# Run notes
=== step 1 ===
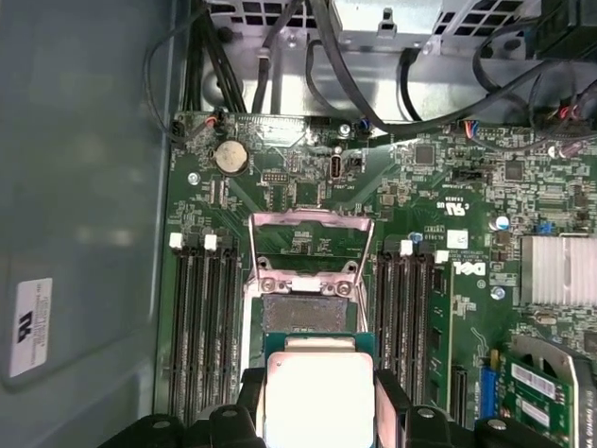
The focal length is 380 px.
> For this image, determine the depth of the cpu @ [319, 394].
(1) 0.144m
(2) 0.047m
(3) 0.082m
1
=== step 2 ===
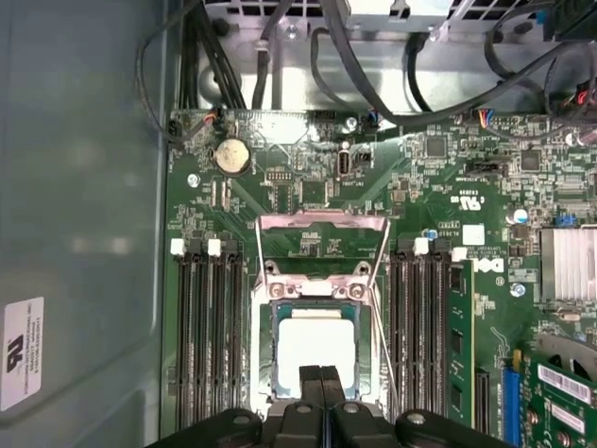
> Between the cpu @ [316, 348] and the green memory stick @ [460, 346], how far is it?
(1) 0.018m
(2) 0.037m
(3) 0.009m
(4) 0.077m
4
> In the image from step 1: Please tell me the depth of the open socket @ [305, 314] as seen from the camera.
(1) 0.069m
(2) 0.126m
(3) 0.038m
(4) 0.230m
4
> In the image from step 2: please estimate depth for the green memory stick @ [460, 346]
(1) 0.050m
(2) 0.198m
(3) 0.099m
2
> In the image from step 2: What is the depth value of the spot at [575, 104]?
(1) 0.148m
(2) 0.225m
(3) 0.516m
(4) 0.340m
2
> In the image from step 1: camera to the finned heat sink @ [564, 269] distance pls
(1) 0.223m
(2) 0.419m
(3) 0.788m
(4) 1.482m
1
